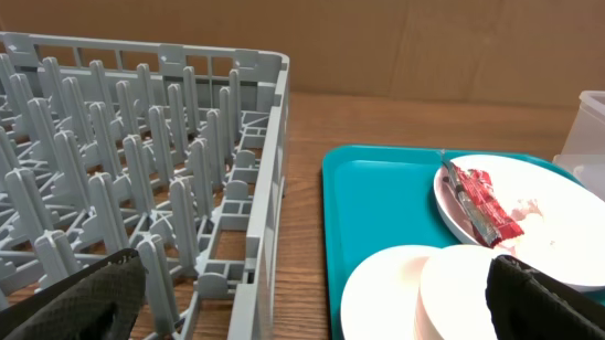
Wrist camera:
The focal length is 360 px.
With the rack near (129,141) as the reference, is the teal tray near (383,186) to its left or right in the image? right
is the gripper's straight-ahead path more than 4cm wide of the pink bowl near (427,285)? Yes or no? yes
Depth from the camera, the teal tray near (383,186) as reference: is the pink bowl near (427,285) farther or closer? closer
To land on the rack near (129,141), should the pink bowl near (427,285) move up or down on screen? up
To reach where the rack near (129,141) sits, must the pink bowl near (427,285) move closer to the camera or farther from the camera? farther
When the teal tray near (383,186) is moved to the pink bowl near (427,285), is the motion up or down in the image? down
